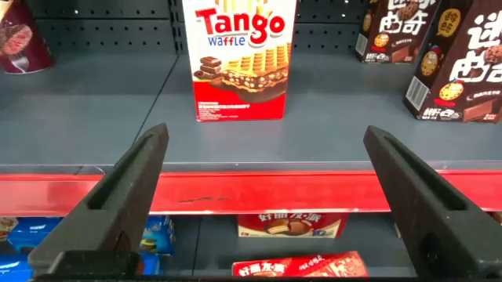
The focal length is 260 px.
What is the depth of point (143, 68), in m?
0.410
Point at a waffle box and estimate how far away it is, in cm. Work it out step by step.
Location: (238, 58)
Edge pixels: (190, 60), (290, 60)
Apparent size = 290 - 190 = 100 px
Actual size ≈ 9.7 cm
Distance = focal length × actual size / apparent size = 260 × 9.7 / 100 = 25.2 cm
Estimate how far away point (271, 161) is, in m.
0.240
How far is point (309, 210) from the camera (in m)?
0.243
